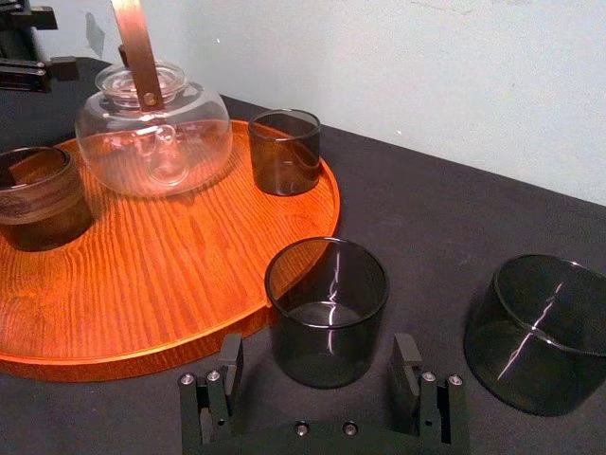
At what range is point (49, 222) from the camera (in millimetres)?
290

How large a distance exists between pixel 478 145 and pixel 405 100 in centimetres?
9.3

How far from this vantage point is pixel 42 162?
0.322 m

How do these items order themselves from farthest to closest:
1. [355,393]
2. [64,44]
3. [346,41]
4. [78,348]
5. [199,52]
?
[64,44] > [199,52] > [346,41] > [78,348] > [355,393]

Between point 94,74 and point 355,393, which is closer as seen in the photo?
point 355,393

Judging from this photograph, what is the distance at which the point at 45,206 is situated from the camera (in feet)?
0.932

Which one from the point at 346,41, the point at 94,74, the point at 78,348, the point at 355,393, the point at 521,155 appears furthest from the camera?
the point at 94,74

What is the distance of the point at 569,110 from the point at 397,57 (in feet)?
0.565

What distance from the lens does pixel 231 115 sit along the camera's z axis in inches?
20.18

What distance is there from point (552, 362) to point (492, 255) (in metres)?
0.129

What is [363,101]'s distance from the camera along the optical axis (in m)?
0.447

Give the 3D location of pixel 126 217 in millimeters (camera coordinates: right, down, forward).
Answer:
(-159, -14, 330)

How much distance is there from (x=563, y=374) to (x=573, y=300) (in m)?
0.057

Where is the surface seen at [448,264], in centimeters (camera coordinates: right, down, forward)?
(10.9, 2.4, 28.2)

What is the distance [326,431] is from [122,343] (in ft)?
0.524

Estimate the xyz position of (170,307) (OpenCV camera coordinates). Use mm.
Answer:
(-90, 50, 250)

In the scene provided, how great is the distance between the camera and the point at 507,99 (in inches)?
14.02

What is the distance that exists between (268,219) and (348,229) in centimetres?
7.0

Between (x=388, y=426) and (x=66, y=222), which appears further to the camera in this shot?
(x=66, y=222)

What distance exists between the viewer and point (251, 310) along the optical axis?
0.222m

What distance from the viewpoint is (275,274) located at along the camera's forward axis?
0.210 m

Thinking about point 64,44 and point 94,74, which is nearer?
point 94,74

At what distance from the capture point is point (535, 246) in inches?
11.71
